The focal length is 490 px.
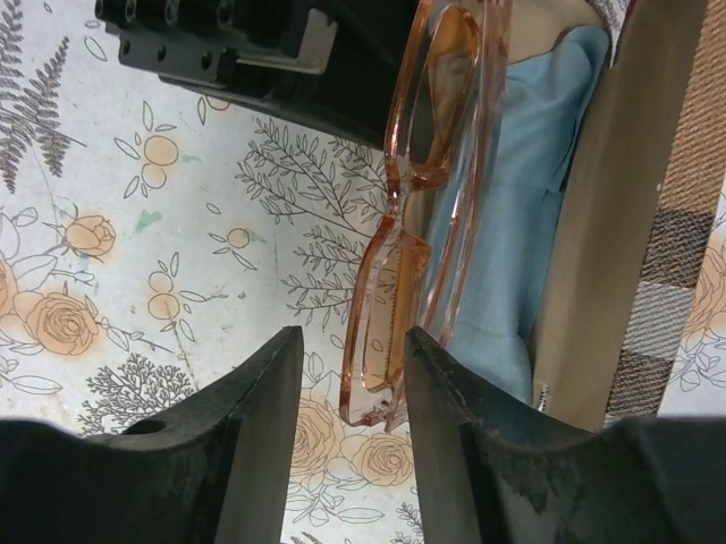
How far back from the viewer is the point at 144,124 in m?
0.180

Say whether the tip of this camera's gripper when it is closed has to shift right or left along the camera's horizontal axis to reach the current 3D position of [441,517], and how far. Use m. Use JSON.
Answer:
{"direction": "right", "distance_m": 0.017}

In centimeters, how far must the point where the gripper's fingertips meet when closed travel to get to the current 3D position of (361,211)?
5.9

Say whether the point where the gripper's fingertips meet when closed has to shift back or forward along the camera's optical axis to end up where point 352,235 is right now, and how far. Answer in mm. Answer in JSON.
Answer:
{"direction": "forward", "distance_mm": 42}

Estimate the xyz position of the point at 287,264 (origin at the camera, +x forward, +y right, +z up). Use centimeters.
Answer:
(19.3, -3.0, 0.3)

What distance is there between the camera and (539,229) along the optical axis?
0.185 metres

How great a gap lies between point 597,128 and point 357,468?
0.540ft

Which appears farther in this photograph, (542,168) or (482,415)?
(542,168)

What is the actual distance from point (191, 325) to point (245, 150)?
0.242ft

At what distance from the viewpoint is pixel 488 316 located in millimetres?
194

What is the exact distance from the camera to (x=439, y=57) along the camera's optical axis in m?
0.152

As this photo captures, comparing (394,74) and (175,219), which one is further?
(175,219)

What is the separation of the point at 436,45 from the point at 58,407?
0.204 meters

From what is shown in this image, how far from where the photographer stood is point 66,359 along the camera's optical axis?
0.199 m

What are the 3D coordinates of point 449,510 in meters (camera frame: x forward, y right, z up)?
(0.077, 0.014, -0.038)

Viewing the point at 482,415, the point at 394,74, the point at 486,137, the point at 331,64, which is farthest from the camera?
the point at 486,137

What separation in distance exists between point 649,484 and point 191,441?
0.168ft

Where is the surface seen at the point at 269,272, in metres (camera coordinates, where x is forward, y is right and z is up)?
(0.194, -0.037, 0.000)

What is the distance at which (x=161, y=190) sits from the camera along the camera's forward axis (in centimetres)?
18.5

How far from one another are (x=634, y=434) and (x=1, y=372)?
0.239m

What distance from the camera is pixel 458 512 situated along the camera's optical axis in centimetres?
6.9

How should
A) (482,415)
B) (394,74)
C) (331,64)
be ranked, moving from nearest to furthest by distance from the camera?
(482,415)
(331,64)
(394,74)

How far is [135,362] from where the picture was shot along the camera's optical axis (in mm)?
200

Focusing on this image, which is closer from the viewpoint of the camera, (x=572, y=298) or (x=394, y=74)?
(x=394, y=74)

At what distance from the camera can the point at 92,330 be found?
0.197 metres

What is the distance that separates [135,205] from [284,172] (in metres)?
0.059

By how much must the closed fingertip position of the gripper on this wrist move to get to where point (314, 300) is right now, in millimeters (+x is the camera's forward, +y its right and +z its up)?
(48, -16, 8)
